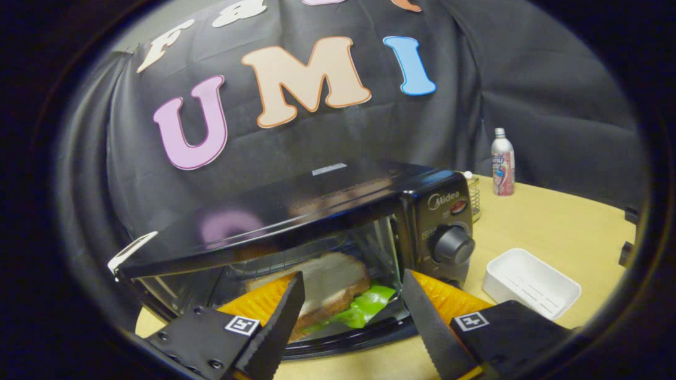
Which one is more distant from the lens: the bottle located at (x=502, y=162) or the round knob located at (x=452, y=245)? Reply in plain English.
In terms of distance to the camera, between the bottle located at (x=502, y=162) and the round knob located at (x=452, y=245) the larger belongs to the bottle.

depth from camera for the toaster oven located at (x=302, y=210)
Give it in cm. Reply in plain English.
The toaster oven located at (x=302, y=210) appears at a camera distance of 12.2 centimetres.

the depth at the spot at (x=455, y=236)? Give it in cm. Reply in plain English.
The depth of the spot at (x=455, y=236) is 11.8 centimetres.

How much farther from the camera is the spot at (x=280, y=152) than the spot at (x=325, y=298)? Give it in cm. Reply in plain English.
From the camera, the spot at (x=280, y=152) is more distant than the spot at (x=325, y=298) by 40.5 centimetres.

